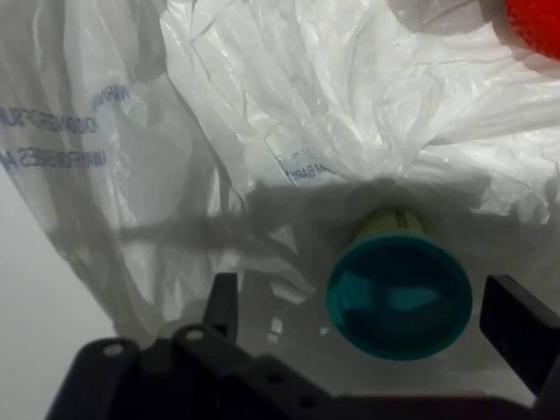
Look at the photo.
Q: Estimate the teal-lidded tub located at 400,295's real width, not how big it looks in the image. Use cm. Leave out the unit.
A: 5.1
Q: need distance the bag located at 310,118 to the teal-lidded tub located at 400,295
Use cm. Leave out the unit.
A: 8.4
